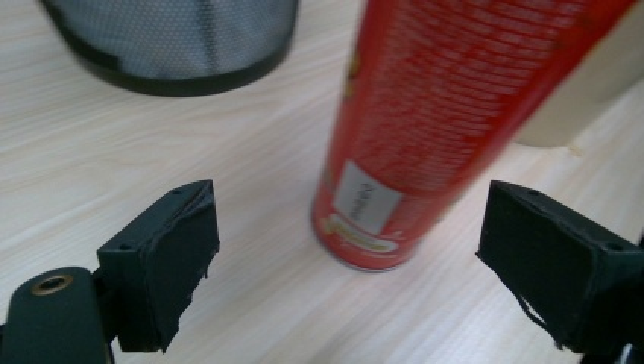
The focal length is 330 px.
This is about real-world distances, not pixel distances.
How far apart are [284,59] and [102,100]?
5.69 inches

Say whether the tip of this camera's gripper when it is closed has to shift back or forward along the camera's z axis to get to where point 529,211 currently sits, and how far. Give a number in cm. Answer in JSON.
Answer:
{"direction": "back", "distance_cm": 3.8}

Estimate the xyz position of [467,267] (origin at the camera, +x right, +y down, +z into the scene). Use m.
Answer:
(0.087, 0.052, 0.198)

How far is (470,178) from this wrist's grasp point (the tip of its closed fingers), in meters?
0.047

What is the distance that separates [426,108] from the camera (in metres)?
0.100

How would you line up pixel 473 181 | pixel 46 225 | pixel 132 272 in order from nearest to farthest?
pixel 132 272
pixel 473 181
pixel 46 225

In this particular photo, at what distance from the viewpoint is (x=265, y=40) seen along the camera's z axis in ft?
0.825

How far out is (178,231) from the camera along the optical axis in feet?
0.235

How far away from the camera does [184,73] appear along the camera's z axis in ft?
0.754

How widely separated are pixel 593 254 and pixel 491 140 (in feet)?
0.169

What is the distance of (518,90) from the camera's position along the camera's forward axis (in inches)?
3.53

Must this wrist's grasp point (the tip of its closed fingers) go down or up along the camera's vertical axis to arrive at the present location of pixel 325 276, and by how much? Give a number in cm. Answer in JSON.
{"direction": "down", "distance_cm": 4.5}

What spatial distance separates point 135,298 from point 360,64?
9.2 centimetres

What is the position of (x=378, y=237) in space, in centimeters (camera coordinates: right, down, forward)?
(2.6, 2.6, 15.3)

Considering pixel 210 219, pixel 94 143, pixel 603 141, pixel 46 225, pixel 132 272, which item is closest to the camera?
pixel 132 272

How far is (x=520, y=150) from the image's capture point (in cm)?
26.8

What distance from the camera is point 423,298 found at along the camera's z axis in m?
0.184

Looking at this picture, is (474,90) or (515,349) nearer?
(474,90)

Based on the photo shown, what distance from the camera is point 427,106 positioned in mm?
99

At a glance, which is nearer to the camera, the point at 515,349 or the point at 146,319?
the point at 146,319

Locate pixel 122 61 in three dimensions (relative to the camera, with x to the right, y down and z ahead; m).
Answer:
(-0.137, -0.083, 0.223)

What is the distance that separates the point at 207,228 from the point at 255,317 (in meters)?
0.098

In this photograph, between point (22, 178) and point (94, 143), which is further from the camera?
point (94, 143)

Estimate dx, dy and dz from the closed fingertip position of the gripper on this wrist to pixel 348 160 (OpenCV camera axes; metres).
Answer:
(0.001, -0.016, 0.020)

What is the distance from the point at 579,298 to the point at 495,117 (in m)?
0.053

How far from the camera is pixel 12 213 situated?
17.5 centimetres

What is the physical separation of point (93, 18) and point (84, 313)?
8.77 inches
